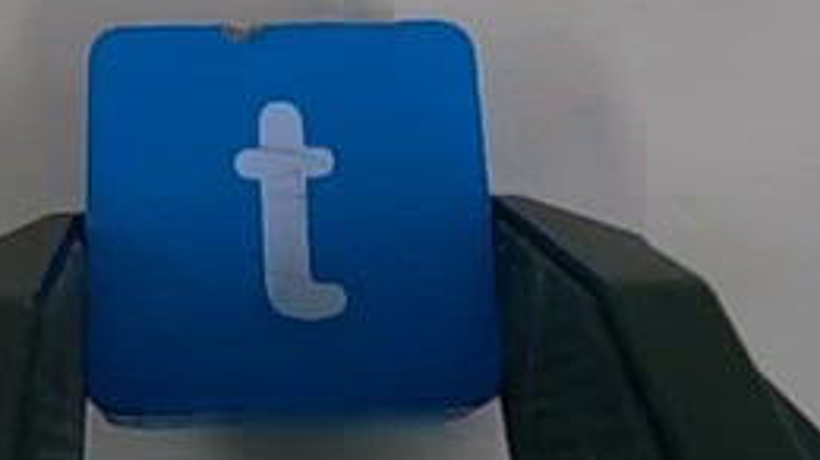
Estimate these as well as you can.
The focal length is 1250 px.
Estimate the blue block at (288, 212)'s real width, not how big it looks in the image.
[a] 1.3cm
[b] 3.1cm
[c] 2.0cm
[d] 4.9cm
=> [b]
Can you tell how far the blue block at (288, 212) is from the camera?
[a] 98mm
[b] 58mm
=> [a]
